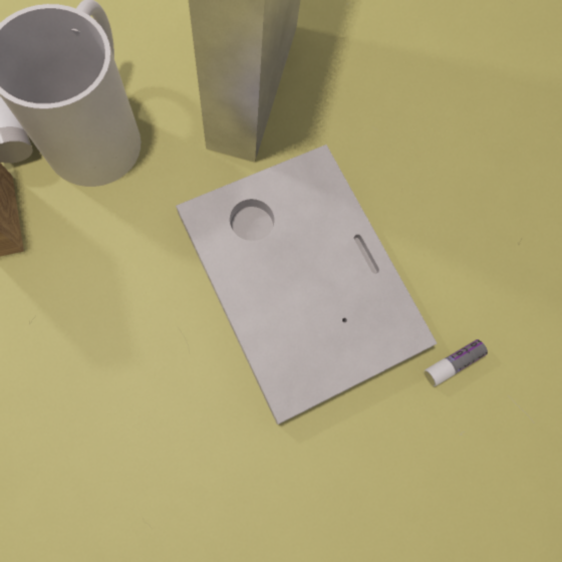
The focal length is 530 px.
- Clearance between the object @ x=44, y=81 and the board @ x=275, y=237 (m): 0.056
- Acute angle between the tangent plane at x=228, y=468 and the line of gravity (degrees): 90
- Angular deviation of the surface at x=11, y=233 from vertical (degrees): 0
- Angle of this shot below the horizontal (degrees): 74
